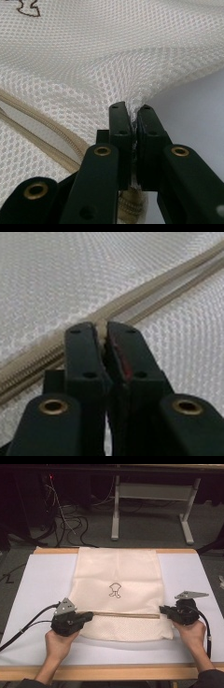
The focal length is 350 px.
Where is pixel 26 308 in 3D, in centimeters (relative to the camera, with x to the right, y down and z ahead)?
(-4.1, -1.7, 16.1)

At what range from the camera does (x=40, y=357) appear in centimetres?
13.6

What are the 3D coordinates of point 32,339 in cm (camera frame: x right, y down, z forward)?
(-3.2, -0.2, 13.8)

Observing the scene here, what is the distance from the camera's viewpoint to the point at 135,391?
0.08m

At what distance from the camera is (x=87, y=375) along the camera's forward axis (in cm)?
8.3

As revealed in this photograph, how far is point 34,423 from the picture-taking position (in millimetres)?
67

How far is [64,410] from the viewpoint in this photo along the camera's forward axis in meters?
0.07

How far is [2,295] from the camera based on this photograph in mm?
168

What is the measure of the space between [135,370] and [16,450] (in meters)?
0.04

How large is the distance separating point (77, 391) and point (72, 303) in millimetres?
90

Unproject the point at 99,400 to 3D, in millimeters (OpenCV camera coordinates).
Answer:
(-3, 13, 80)

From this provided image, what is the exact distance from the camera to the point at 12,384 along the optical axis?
0.13m

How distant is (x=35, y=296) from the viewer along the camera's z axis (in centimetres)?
16.7

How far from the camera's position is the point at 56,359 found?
14.1 cm
